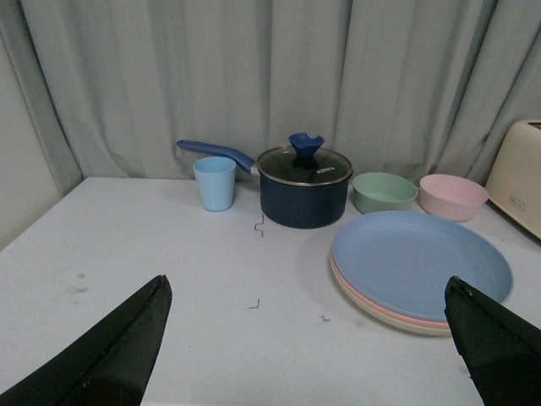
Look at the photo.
**Question:** How much farther forward along the tool axis is the blue plate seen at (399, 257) than the fingertips?
A) 0.32 meters
B) 0.06 meters
C) 0.19 meters
D) 0.11 meters
**Answer:** A

**Question:** How far is the blue plate displaced sideways from the gripper fingers?
A) 0.18 meters to the right
B) 0.18 meters to the left
**Answer:** A

